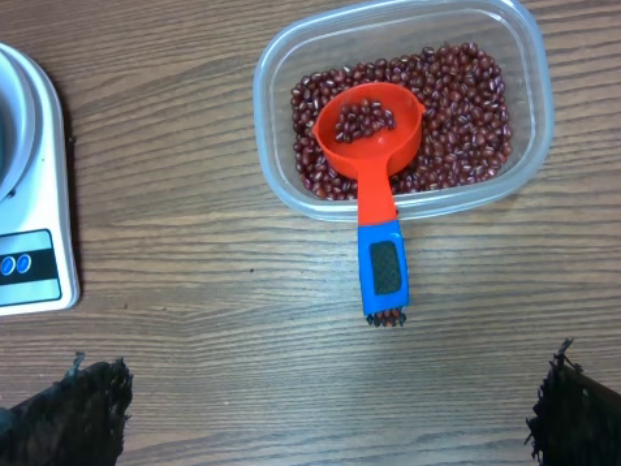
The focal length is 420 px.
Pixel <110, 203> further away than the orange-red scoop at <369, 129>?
yes
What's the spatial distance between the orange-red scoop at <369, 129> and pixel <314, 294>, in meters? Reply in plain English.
The actual distance between the orange-red scoop at <369, 129> and pixel <314, 294> is close to 0.121 m.
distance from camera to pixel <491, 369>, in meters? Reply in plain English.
Seen from the camera, pixel <491, 369> lies at a depth of 0.275 m.
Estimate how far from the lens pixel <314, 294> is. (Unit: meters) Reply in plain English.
From the lens, pixel <314, 294> is about 0.305 m away.
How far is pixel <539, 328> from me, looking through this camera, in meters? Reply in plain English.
In camera coordinates, pixel <539, 328> has a depth of 0.269 m.
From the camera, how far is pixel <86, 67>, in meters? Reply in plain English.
Pixel <86, 67> lies at roughly 0.358 m from the camera.
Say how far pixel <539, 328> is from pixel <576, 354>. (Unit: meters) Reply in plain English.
Pixel <539, 328> and pixel <576, 354> are 0.028 m apart.
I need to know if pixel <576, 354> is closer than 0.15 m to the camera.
no
